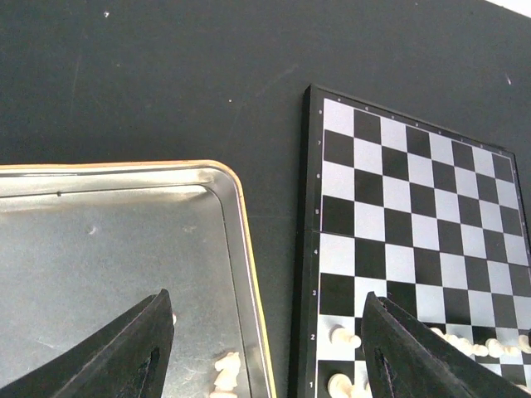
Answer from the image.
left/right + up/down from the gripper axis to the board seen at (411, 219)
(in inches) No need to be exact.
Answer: Right: 5 inches / down: 3 inches
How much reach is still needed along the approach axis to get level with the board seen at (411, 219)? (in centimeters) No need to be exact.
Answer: Approx. 19 centimeters
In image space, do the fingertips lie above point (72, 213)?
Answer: No
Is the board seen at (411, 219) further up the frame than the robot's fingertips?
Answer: Yes
